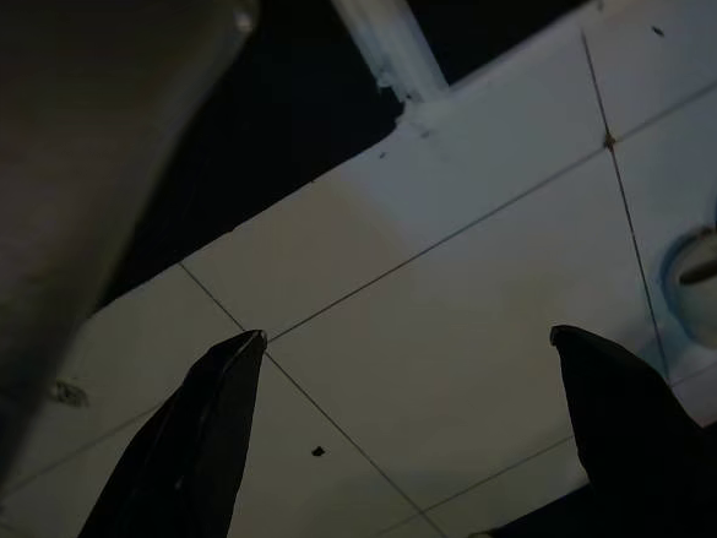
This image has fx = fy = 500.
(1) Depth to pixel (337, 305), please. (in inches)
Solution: 24.8 in
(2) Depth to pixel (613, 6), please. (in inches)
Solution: 19.0 in
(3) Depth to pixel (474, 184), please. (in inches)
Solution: 22.2 in
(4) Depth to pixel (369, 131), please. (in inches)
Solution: 20.1 in
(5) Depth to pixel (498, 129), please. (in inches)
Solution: 21.0 in
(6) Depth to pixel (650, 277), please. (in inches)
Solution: 25.4 in
